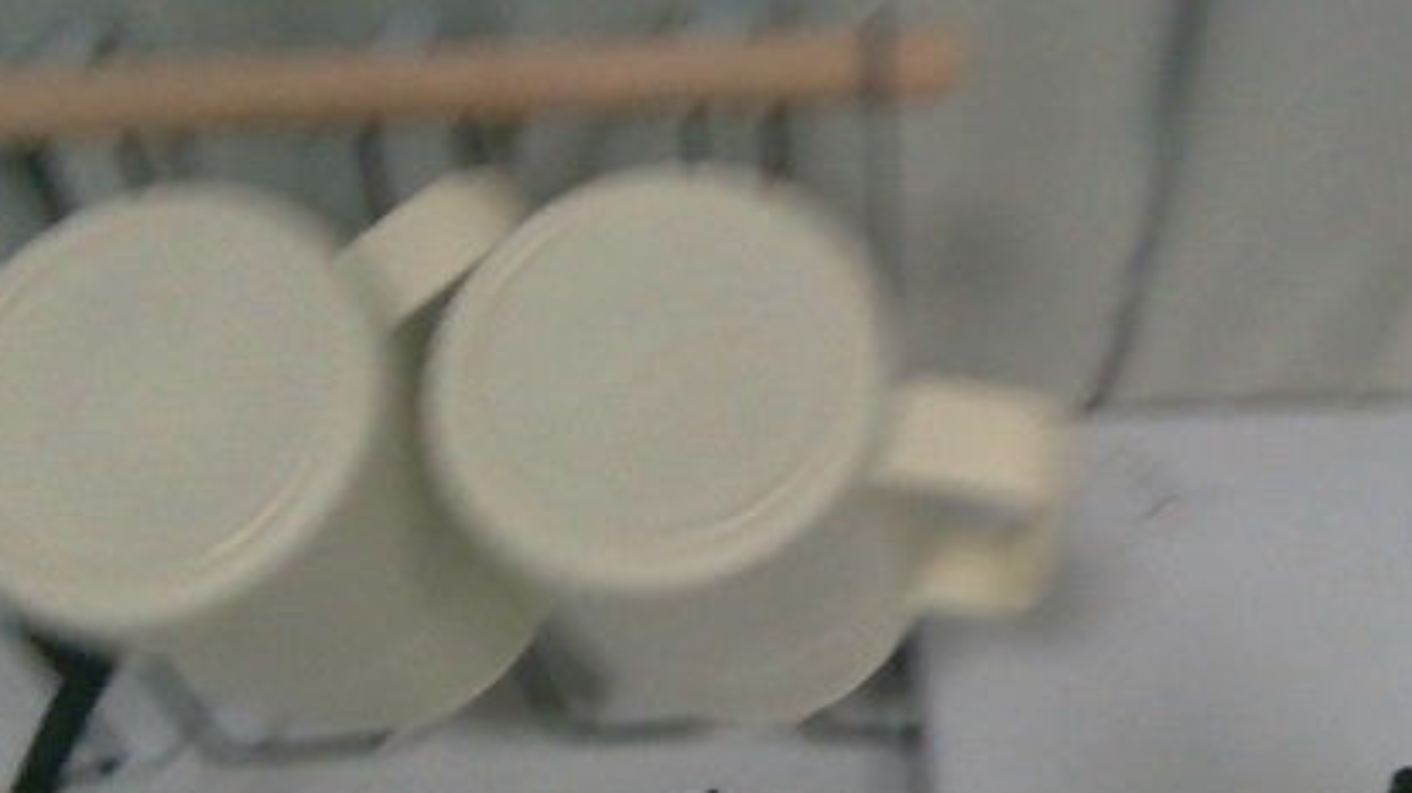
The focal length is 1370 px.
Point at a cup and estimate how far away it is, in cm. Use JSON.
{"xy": [678, 428], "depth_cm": 21.5}
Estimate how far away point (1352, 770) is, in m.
0.346
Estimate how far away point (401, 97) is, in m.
0.259
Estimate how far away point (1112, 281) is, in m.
0.387
